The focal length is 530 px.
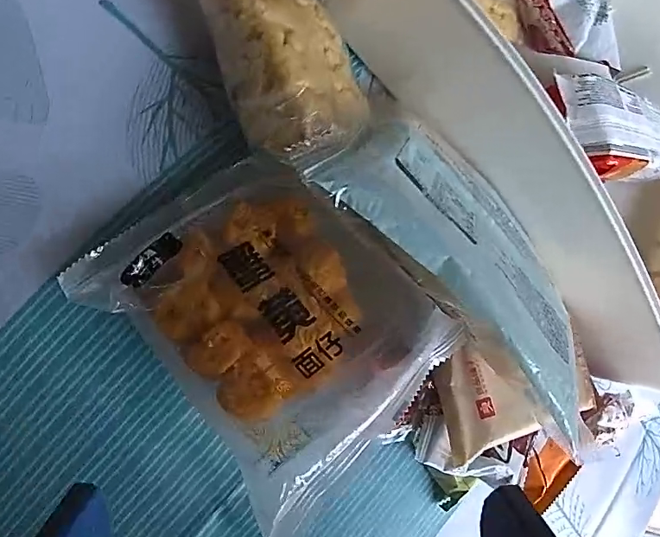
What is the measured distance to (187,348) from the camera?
0.624 feet

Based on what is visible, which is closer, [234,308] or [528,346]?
[234,308]

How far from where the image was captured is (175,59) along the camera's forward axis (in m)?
0.23

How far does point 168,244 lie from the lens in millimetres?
200

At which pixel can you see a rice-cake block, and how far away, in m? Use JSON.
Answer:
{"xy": [286, 59], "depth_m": 0.224}

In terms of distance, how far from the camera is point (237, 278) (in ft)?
0.64

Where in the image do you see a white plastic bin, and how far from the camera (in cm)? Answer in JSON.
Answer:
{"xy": [476, 111], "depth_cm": 26.4}

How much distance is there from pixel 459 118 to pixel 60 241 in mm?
207

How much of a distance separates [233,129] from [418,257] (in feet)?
0.35

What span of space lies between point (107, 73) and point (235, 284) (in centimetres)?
12.0

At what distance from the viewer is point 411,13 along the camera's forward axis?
0.24 meters

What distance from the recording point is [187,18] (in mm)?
238

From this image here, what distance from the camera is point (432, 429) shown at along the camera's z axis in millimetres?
250

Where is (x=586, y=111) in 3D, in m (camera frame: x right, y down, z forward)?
(0.157, -0.101, 0.292)

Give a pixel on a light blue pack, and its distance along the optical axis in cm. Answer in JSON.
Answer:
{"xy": [467, 249], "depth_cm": 22.0}

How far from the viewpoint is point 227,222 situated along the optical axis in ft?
0.67

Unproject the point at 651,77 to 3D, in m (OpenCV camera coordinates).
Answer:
(0.282, -0.178, 0.386)

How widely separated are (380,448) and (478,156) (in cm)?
16.6

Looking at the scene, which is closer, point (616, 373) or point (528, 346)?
point (528, 346)
